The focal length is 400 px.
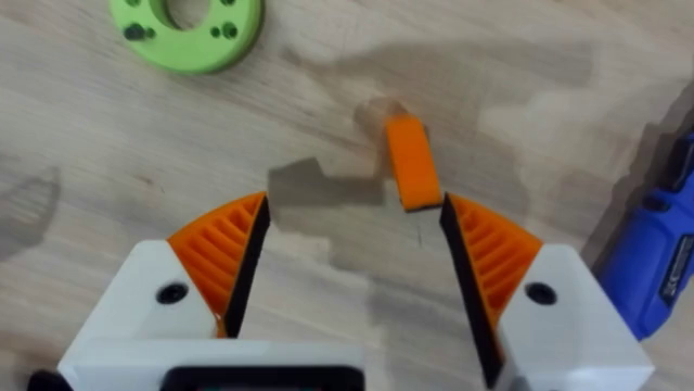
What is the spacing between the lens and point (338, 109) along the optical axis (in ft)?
0.900

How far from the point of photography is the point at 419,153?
0.693ft

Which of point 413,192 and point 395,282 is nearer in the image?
point 413,192

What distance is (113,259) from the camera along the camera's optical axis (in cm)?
30.6

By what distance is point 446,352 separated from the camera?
1.051 feet

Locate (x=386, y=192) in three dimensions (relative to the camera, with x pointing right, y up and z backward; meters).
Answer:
(0.025, -0.002, -0.289)

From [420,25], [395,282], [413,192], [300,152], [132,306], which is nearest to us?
[132,306]

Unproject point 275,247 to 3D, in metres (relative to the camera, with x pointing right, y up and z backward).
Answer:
(-0.057, -0.043, -0.300)

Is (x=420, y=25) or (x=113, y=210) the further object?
(x=113, y=210)

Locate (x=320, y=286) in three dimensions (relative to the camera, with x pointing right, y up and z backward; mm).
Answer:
(-24, -75, -308)

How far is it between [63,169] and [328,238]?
0.199m

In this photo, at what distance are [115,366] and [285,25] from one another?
0.226 m

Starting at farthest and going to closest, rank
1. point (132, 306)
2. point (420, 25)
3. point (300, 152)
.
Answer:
point (300, 152) → point (420, 25) → point (132, 306)

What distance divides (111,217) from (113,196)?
0.057 feet

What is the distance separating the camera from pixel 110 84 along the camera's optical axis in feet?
0.896

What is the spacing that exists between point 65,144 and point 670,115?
42.5 centimetres

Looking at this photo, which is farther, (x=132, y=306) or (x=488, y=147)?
(x=488, y=147)

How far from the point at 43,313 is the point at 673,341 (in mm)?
504

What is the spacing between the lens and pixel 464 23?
26.0cm

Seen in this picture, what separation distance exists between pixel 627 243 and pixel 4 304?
472 mm

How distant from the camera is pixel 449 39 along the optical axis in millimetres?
263

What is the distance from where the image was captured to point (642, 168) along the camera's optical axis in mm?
281

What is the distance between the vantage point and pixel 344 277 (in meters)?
0.305
